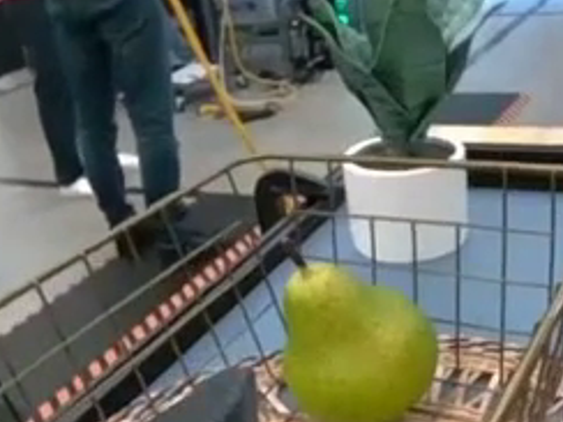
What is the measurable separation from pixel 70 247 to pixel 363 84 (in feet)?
8.210

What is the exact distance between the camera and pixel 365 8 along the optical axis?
0.507 meters

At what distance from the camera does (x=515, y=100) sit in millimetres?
3439

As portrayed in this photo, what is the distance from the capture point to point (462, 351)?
0.443m

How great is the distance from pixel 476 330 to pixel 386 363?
0.416 feet

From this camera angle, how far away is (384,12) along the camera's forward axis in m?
0.500

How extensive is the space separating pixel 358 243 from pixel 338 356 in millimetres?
232

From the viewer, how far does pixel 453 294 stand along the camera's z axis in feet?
1.693

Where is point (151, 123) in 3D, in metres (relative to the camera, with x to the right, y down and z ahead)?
(-0.389, -0.259, 2.342)

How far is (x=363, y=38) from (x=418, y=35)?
0.159ft

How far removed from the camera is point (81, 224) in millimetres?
3090

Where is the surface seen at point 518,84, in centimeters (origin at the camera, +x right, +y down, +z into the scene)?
(116.9, -62.1, 367.3)

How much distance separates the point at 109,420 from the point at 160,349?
0.217ft

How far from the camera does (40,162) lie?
3967 mm

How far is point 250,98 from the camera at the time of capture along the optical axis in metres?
4.295

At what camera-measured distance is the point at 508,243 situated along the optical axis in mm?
570

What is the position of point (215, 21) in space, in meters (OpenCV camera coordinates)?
(-0.347, -1.022, 4.242)
